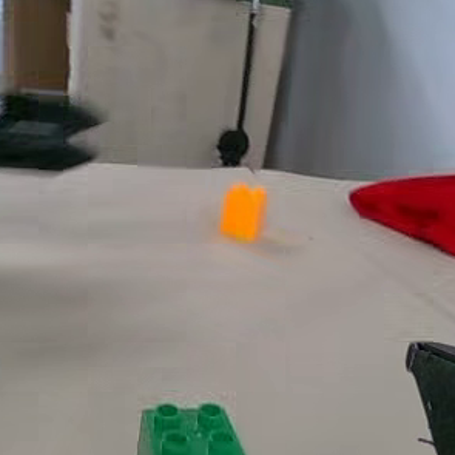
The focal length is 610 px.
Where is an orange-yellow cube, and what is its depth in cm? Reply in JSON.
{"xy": [242, 213], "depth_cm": 52.9}
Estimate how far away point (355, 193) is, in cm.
67.2
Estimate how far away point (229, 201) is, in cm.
53.5
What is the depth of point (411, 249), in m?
0.58
